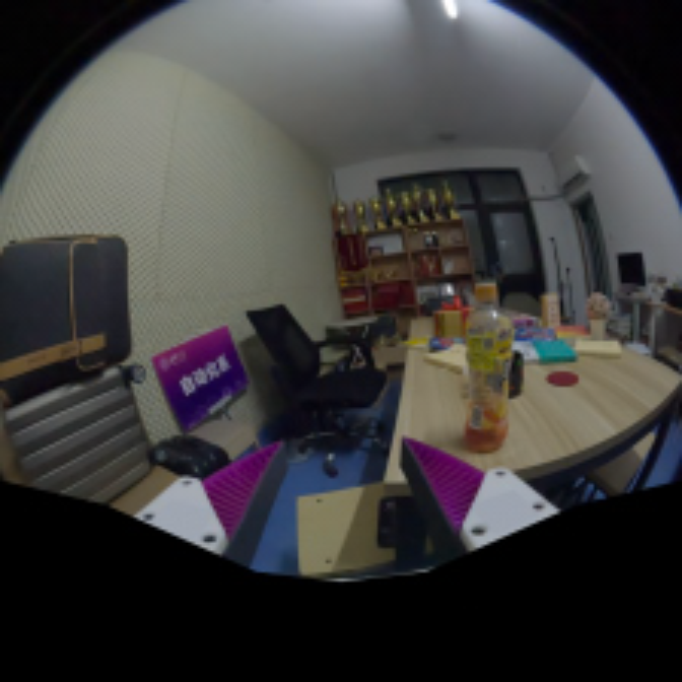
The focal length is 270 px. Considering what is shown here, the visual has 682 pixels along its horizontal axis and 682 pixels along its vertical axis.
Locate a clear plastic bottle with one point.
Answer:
(488, 372)

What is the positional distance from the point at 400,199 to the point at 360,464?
3.197 m

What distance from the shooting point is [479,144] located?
2611 mm

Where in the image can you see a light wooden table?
(580, 412)

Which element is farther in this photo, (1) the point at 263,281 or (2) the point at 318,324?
(2) the point at 318,324

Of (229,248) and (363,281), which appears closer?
(229,248)

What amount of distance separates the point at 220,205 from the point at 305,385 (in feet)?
4.318

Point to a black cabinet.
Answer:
(62, 305)

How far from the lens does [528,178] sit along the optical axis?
8.544 feet

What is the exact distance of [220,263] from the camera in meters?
1.490

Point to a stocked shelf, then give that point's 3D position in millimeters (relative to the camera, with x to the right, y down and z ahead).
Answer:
(397, 251), at (730, -1161, 3304)

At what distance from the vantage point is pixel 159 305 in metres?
1.053

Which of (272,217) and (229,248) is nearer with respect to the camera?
(229,248)

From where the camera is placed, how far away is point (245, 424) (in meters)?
1.184

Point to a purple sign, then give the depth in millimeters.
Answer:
[208,372], 1321 millimeters

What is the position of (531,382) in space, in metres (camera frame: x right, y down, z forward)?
(0.420, 0.093, 0.474)

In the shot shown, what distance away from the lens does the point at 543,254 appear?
2836mm

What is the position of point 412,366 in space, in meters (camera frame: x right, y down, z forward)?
(0.214, 0.081, 0.783)

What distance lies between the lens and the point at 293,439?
1.812 metres

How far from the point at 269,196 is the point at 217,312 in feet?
3.959

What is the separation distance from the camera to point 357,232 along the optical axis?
3.359 metres

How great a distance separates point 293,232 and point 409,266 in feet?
5.157

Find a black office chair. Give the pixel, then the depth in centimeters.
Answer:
(305,366), 171.7 centimeters
